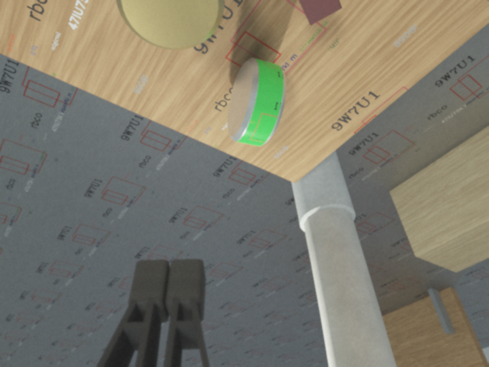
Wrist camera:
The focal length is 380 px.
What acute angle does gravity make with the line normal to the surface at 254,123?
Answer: About 10°.
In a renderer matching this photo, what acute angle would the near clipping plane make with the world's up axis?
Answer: About 39°.
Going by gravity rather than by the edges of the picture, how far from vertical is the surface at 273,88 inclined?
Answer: About 30°.
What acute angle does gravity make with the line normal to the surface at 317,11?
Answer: About 0°.
